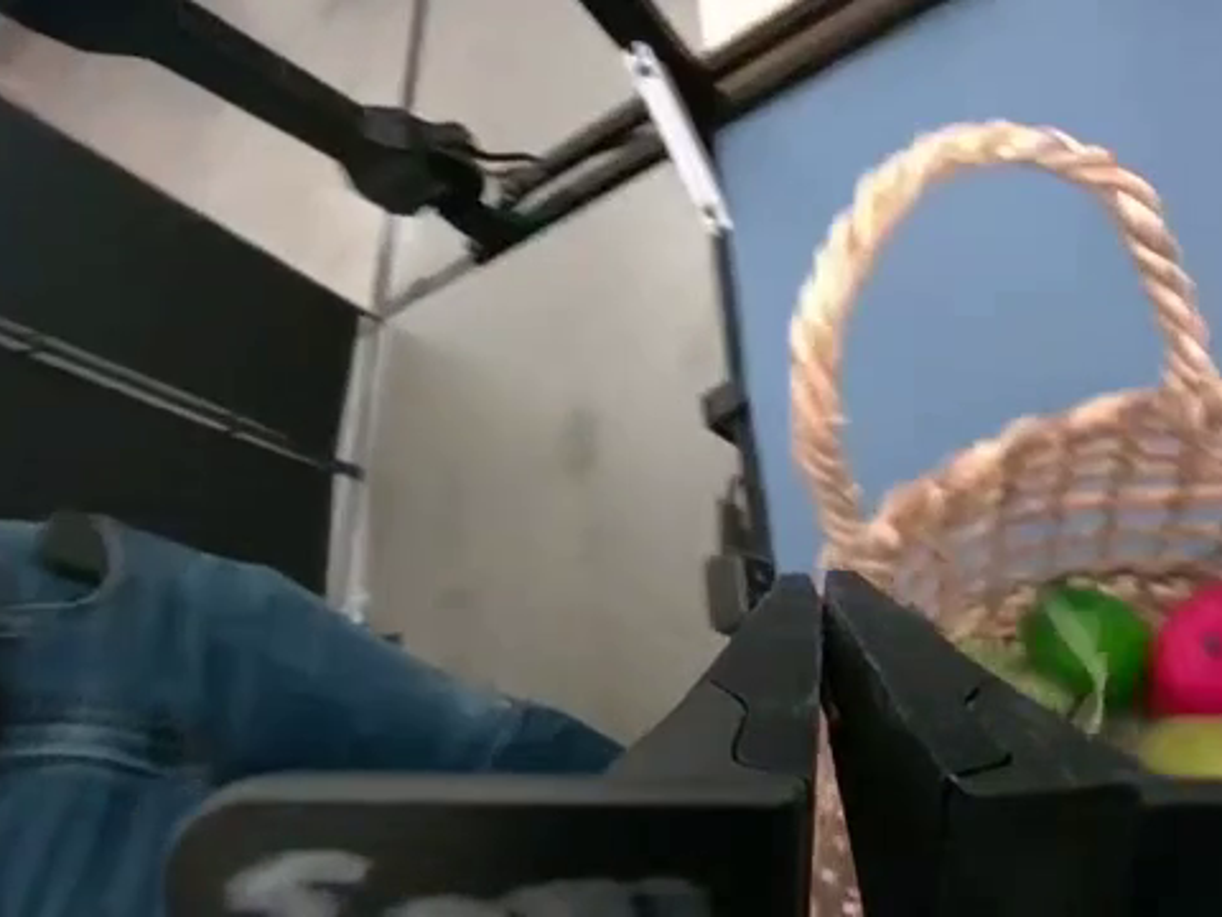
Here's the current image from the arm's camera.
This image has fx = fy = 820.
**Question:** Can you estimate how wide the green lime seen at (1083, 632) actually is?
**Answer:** 0.053 m

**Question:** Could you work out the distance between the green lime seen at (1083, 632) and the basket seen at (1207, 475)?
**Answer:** 0.087 m

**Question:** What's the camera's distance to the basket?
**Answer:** 0.309 m

